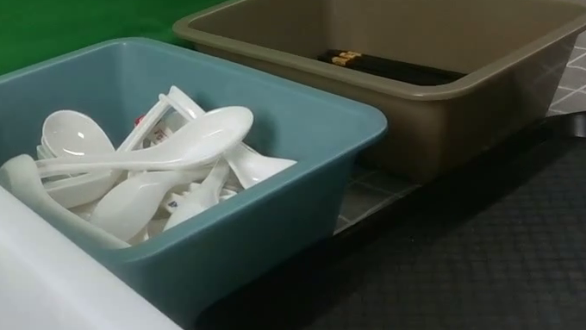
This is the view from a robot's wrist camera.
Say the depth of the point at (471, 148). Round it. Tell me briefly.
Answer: The estimated depth of the point at (471, 148) from the camera is 61 centimetres.
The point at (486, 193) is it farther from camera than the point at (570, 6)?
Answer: no
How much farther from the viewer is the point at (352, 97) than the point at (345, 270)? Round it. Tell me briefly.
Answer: With the point at (345, 270) set to zero depth, the point at (352, 97) sits at 8 centimetres.
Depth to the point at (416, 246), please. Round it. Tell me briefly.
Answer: Seen from the camera, the point at (416, 246) lies at a depth of 53 centimetres.
